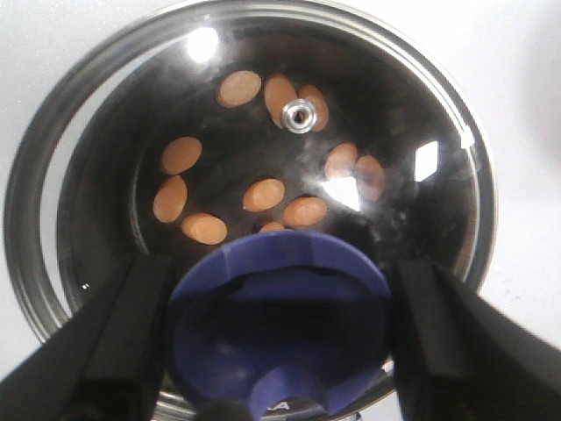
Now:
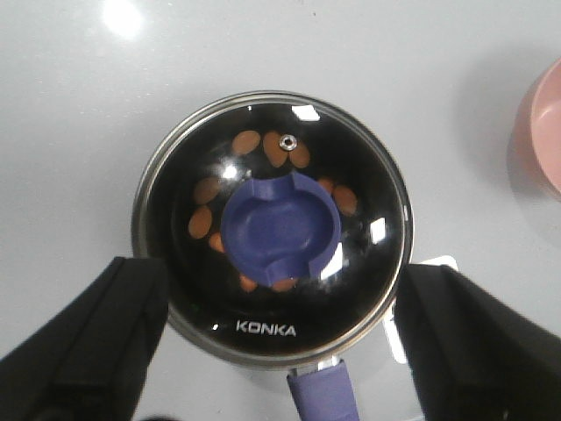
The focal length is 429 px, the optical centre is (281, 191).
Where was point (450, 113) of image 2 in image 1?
[525, 64]
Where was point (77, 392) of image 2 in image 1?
on the gripper
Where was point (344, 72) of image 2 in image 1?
out of view
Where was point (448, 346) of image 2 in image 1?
on the gripper
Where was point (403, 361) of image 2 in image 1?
hidden
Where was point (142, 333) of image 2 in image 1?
on the gripper
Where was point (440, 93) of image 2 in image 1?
[516, 34]
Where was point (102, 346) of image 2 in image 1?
on the gripper
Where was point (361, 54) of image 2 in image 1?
out of view
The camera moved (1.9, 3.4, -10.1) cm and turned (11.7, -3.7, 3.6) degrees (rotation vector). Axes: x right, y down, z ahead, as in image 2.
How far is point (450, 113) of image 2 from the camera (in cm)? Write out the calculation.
Same point in image 1: (525, 64)
Lens distortion: small
Without the rotation = (525, 64) rotated by (-11.7, 3.7, -3.6) degrees = (546, 136)
Disparity in x = 546 - 450 = 96 px
Pixels from centre = 546 - 281 = 265 px
Depth = (focal length · move right - pixels from centre · move ahead) / disparity = (429 · 1.9 - 265 · (-10.1)) / 96 = (815.1 - (-2676.5)) / 96 = 3491.6 / 96 = 36.4 cm
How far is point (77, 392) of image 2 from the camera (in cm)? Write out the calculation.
Same point in image 1: it moves with the camera, so can't triangulate
Depth ≈ 6.8 cm
